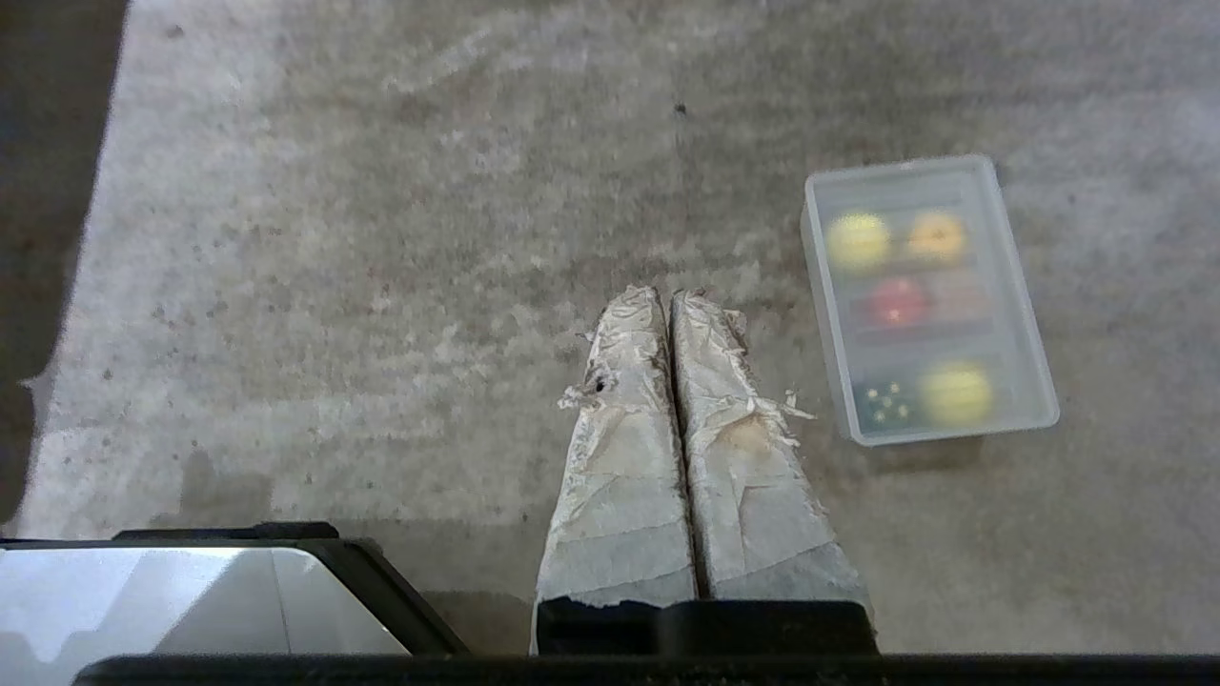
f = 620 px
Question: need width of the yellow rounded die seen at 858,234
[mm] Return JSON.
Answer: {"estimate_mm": 65}

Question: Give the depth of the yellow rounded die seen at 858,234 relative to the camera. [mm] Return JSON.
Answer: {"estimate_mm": 621}

